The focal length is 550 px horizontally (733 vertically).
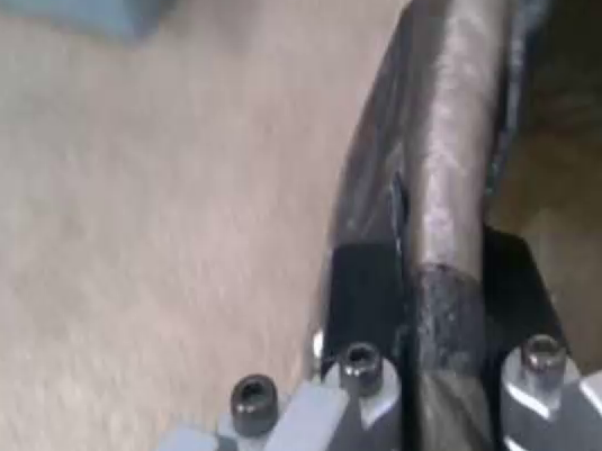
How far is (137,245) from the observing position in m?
0.467

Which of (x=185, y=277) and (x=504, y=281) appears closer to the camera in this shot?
(x=504, y=281)

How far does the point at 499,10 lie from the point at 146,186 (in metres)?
0.414

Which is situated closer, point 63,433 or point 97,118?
point 63,433

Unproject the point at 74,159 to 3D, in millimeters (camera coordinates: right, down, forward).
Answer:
(-197, -44, 520)

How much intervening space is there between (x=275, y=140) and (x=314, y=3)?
0.440 ft

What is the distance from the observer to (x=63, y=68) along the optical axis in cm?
58.0

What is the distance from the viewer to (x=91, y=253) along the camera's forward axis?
18.54 inches

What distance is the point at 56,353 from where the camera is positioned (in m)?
0.438

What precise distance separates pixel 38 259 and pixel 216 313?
6.24 inches

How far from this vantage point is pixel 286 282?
0.431 m

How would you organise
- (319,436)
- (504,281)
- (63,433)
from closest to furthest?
(319,436), (504,281), (63,433)

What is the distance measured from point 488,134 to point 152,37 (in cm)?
51.7

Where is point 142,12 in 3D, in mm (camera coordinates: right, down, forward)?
(-155, -159, 573)

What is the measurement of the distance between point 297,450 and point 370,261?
47 mm

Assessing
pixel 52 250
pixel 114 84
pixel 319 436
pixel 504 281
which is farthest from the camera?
pixel 114 84

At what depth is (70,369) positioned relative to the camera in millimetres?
430

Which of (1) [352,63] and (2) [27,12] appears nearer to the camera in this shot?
(1) [352,63]

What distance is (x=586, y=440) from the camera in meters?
0.079

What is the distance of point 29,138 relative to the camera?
0.541 meters

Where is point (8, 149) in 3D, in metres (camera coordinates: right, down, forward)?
(-0.262, -0.053, 0.539)

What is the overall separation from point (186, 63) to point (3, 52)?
7.81 inches

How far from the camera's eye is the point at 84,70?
1.882 ft
